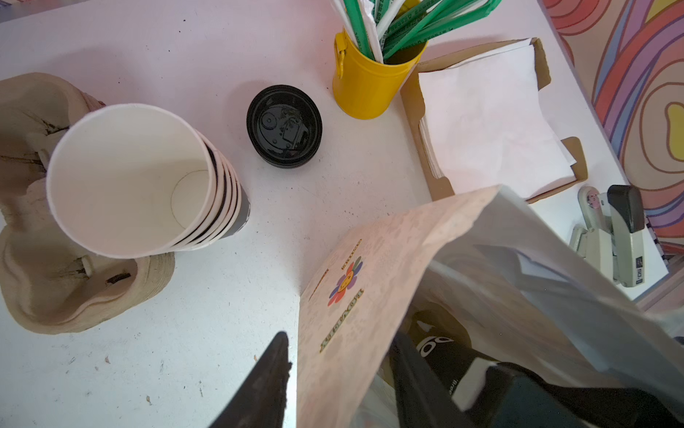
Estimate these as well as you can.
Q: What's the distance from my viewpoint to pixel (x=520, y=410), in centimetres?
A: ~9.5 cm.
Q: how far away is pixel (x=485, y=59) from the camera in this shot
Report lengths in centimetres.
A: ~35.6 cm.
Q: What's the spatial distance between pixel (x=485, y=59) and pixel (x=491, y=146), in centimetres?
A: ~12.1 cm.
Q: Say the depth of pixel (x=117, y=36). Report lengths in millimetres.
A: ~317 mm.
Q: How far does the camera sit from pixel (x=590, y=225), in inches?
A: ~16.0 in.
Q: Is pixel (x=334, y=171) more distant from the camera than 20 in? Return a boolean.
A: False
